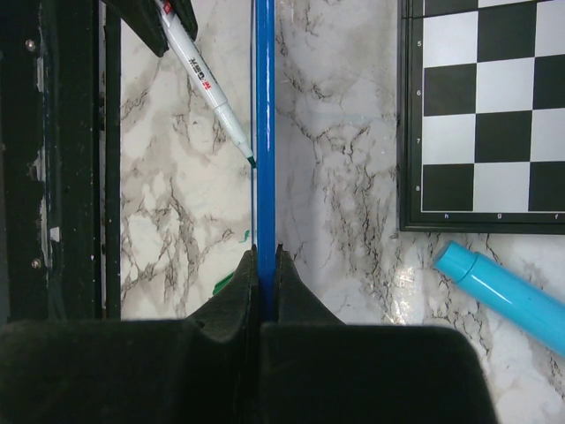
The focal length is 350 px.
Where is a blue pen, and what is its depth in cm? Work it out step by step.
Position in the image: (532, 309)
Edge pixels: (497, 311), (519, 277)
Size in the image = sqrt((519 - 497)^2 + (311 - 277)^2) = 40 px
Real size ≈ 2.9 cm
Depth = focal length * real size / size in the image = 350 * 2.9 / 40 = 25.4 cm
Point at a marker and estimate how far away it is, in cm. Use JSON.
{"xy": [181, 43], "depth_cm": 15.8}
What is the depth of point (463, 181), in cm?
25.4
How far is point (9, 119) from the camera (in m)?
0.39
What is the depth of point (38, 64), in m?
0.37
